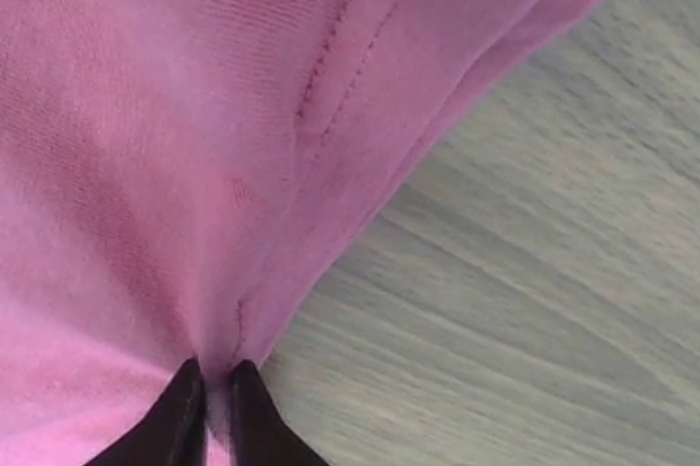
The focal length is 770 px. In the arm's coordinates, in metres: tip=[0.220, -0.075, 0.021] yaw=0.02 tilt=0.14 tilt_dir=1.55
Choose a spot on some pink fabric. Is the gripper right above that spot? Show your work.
Pink fabric: at (16, 99)
Where the gripper would land: (218, 342)
Gap right in the image ≈ -0.028 m
Gap up in the image ≈ 0.058 m
Image right, in the arm's axes = (cos(yaw), sin(yaw)) = (cos(0.02), sin(0.02)) = (1.000, 0.020)
Image up, in the arm's axes = (-sin(yaw), cos(yaw)) = (-0.020, 1.000)
Move = gap right × image right + gap up × image up = -0.028 × (1.000, 0.020) + 0.058 × (-0.020, 1.000) = (-0.029, 0.057) m
Target = tip + move = (0.220, -0.075) + (-0.029, 0.057) = (0.191, -0.018) m
Length of the move = √((-0.029)² + 0.057²) = 0.064 m
Lined up (within 0.02 m)? 0.064 ≥ 0.02, so no
